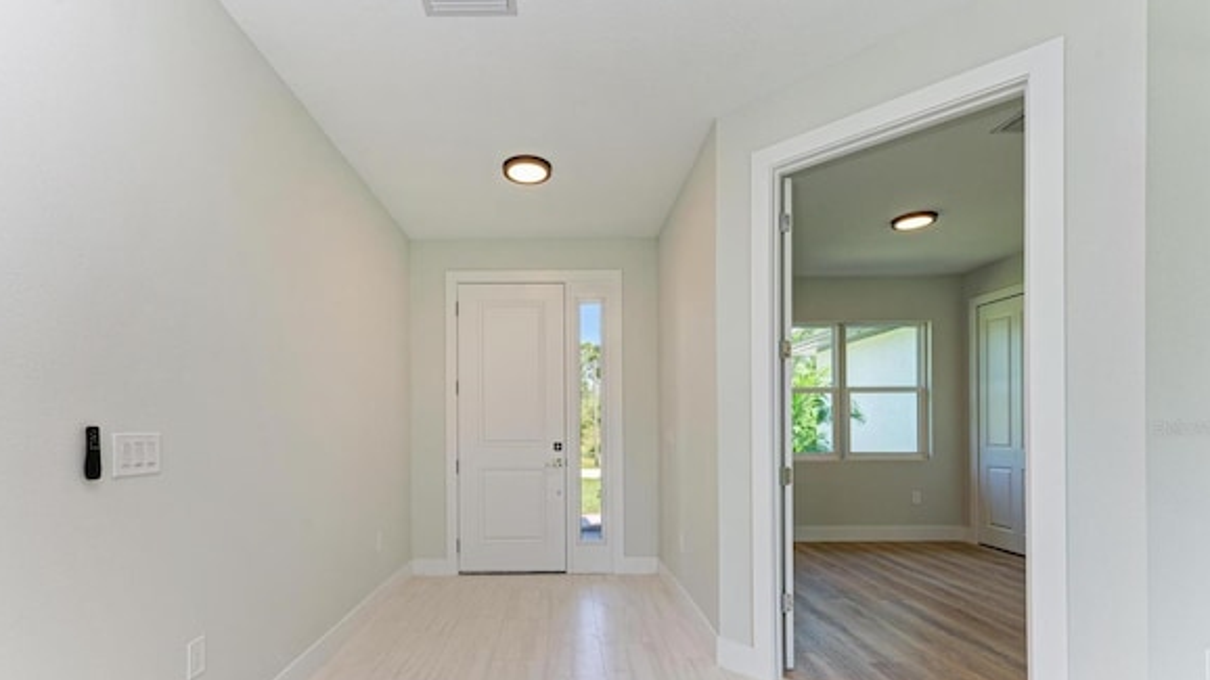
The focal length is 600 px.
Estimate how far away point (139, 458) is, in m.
1.546
